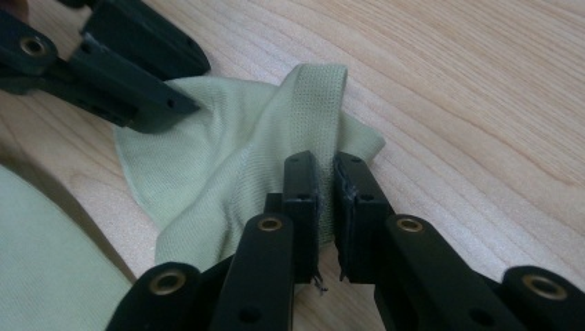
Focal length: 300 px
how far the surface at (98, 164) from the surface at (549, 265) Approximately 0.176 m.
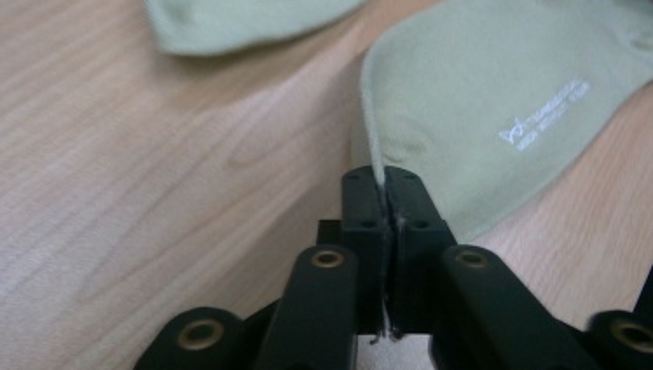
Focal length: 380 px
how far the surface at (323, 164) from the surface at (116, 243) Approximately 0.060 m.
